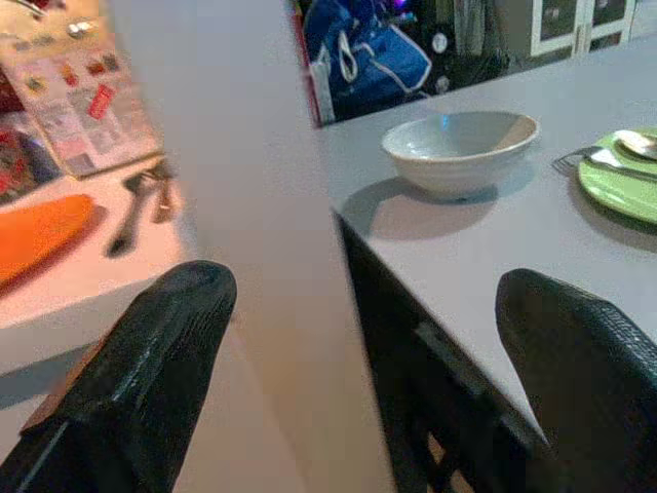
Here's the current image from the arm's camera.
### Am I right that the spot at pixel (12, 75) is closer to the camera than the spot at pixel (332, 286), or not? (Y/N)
N

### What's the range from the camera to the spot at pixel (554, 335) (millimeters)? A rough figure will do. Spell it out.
seventy-eight millimetres

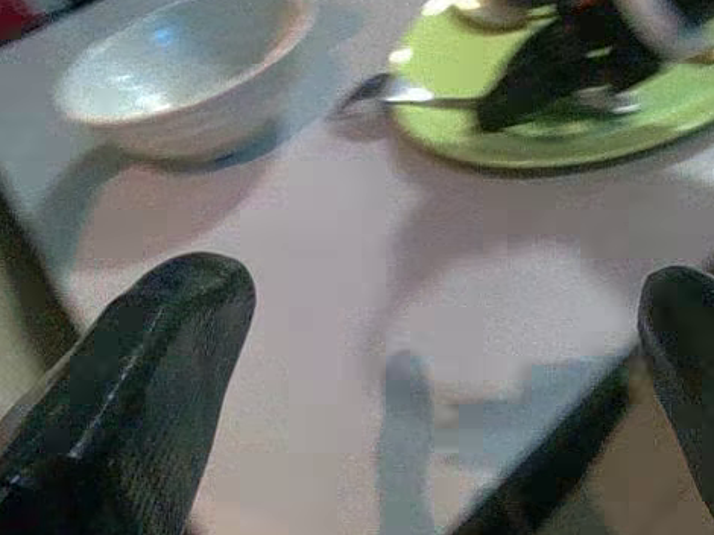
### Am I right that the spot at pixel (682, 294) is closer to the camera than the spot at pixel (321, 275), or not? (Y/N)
Y

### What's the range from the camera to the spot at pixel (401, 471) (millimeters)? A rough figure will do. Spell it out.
two hundred twenty-two millimetres

